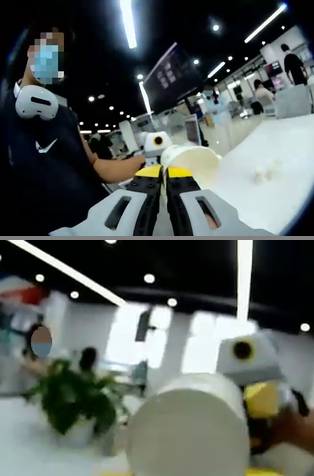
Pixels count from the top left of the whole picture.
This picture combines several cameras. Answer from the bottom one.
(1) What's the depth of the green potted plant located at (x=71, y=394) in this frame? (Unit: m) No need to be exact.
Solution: 0.7
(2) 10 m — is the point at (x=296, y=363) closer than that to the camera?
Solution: Yes
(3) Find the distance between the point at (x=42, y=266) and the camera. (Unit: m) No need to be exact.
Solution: 5.3
